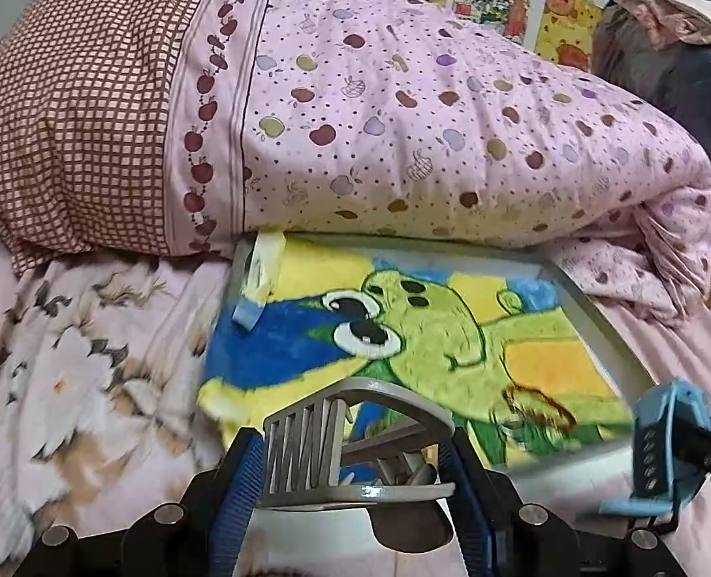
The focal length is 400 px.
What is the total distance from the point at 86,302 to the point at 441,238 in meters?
0.341

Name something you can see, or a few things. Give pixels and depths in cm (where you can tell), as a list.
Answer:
- reddish-brown beaded bracelet (538,407)
- rolled pink quilt (379,123): 30.2 cm
- shallow white box (594,331): 36.1 cm

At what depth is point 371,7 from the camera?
0.348 meters

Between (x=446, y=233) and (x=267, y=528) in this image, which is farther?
(x=446, y=233)

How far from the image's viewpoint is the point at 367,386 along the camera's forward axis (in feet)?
0.354

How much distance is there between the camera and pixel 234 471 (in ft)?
0.267

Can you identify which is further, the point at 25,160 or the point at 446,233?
the point at 446,233

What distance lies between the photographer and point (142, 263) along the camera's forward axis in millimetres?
353

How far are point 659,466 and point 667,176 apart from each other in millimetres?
375

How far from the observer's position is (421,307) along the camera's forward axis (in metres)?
0.365

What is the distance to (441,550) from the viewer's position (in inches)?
6.92

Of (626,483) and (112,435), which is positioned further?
(626,483)

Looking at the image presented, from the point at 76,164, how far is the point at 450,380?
0.355 m

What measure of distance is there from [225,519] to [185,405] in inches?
6.53

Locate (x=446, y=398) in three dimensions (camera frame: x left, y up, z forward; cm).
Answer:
(-6.6, -7.8, 27.7)

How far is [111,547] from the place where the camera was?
0.184 ft

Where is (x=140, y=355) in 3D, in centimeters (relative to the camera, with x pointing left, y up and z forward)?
(15.7, -4.5, 25.9)

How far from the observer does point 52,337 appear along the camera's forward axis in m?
0.249
